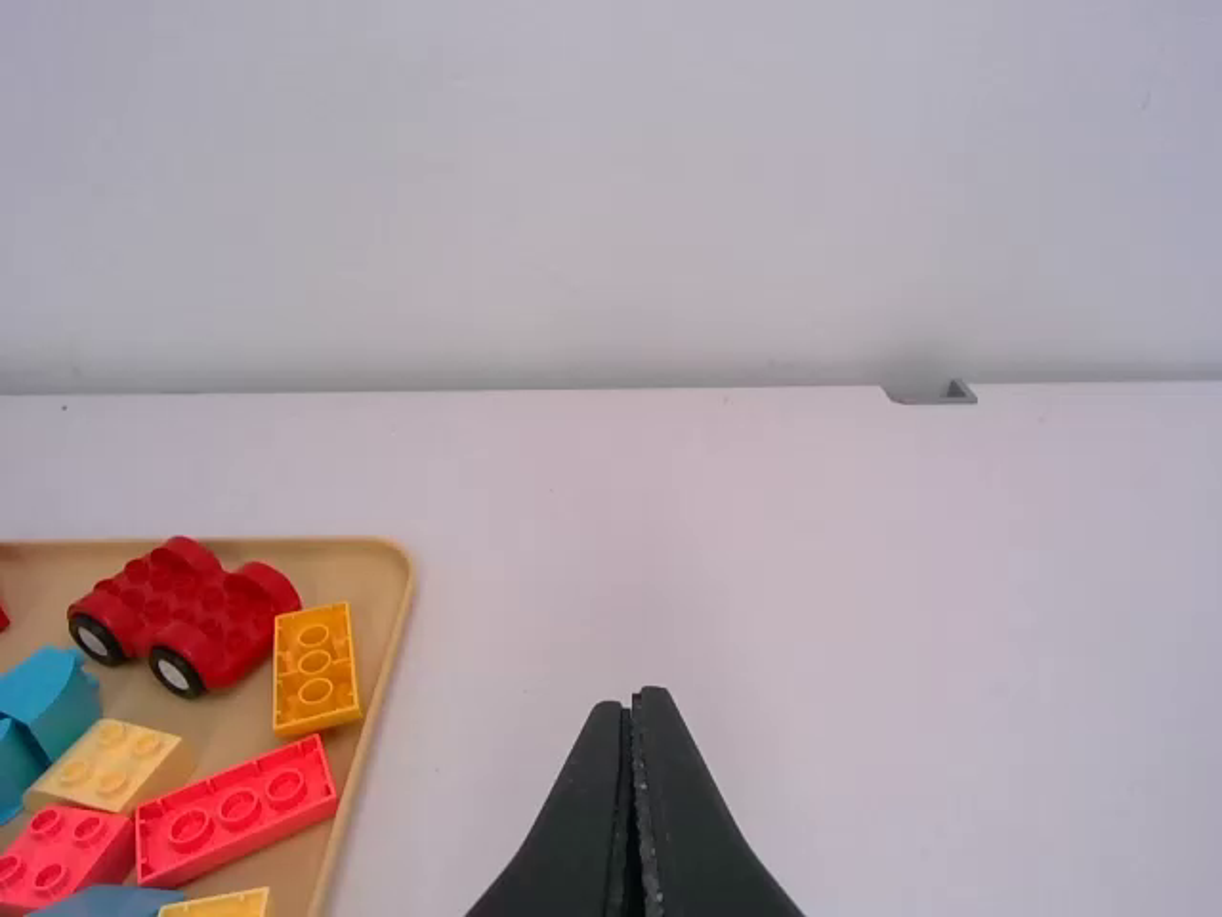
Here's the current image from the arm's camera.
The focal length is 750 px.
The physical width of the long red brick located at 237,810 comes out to 1.3 inches.
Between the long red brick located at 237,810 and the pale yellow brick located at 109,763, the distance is 2.1 inches.
